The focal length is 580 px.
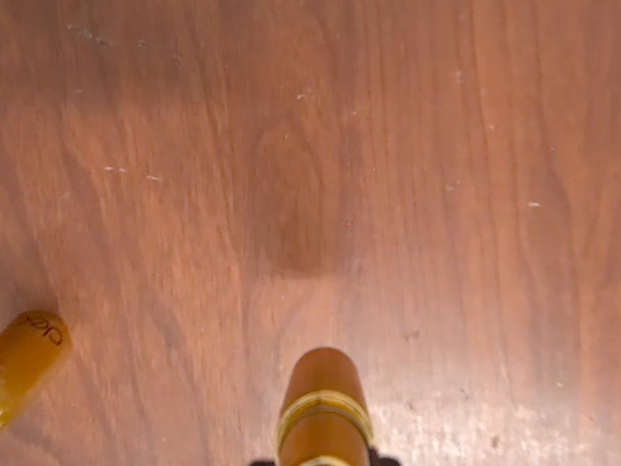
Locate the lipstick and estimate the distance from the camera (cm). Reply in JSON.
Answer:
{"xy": [321, 409], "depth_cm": 10.2}

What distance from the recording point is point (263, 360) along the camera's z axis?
0.186 meters

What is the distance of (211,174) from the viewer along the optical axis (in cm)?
17.1

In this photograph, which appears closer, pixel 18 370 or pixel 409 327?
pixel 18 370

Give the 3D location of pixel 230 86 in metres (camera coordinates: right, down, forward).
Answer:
(-0.023, -0.040, 0.164)

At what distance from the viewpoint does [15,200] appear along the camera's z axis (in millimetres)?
173

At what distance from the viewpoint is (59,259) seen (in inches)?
7.00

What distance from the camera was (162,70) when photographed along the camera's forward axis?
0.163m

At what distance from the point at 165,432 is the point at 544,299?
0.409ft

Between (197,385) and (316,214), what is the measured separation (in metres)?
0.063

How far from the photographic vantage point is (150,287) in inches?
7.09

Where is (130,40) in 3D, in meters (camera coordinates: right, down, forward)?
(-0.051, -0.052, 0.161)

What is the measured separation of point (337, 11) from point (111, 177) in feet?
0.263

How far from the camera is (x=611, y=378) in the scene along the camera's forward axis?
189 millimetres

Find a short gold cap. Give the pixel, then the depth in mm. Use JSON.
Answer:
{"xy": [8, 376], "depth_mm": 156}

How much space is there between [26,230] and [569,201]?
163mm

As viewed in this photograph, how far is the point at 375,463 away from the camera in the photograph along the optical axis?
0.303 ft

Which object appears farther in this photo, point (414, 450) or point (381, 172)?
point (414, 450)
